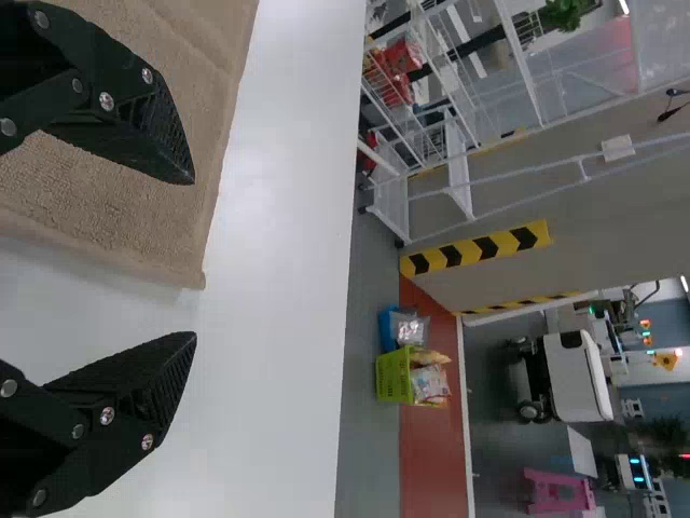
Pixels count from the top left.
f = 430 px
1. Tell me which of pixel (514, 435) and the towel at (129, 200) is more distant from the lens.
Pixel (514, 435) is the more distant one.
